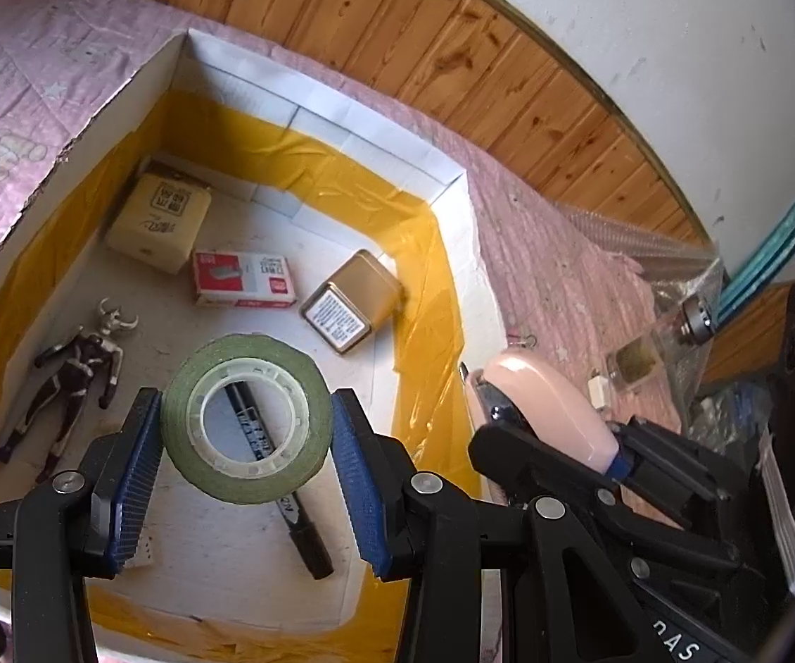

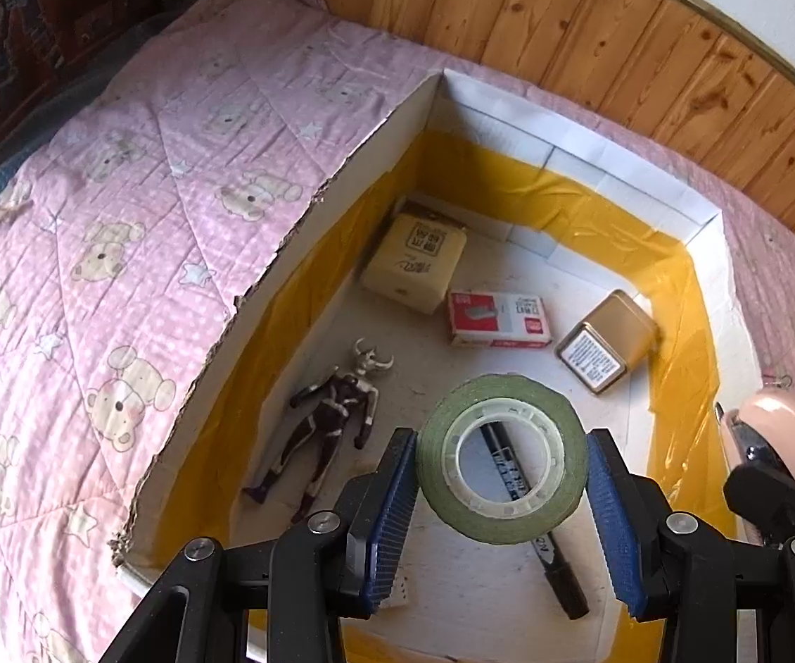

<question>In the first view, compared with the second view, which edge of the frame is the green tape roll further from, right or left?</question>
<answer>right</answer>
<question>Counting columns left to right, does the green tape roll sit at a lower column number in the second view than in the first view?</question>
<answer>no</answer>
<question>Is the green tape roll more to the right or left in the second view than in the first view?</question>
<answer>right</answer>
